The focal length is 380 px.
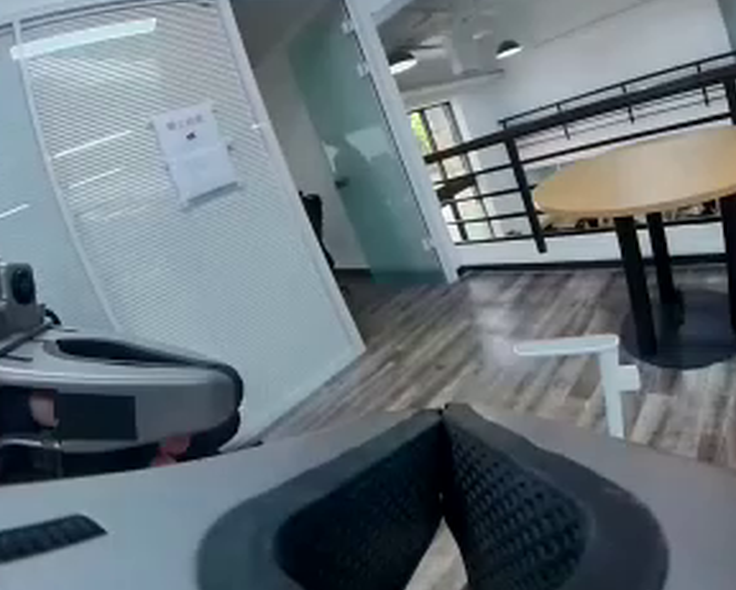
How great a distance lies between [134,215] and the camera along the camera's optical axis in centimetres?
176.4

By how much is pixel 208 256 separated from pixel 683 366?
7.229 feet

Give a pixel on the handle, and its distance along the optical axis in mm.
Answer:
[609, 351], 406 mm

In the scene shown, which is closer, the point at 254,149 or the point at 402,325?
the point at 254,149

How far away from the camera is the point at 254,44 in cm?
264.1

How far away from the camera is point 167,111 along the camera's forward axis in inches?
70.59

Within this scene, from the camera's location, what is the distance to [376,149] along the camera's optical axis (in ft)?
9.353

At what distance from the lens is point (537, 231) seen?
2.408 metres

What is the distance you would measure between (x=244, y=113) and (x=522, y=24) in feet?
21.883

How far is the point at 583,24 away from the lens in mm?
5178

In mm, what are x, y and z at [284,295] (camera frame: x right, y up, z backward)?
(-473, -6, -2247)

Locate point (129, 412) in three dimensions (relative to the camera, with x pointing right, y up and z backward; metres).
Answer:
(-0.096, -0.049, -0.150)

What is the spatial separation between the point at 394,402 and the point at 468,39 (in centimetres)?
607.0

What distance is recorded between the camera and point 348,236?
381.7 centimetres

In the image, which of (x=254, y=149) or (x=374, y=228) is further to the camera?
(x=374, y=228)

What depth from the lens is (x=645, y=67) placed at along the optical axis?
496.7cm

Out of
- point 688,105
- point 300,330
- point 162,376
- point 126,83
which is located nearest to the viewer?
point 162,376

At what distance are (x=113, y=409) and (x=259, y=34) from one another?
3179 mm
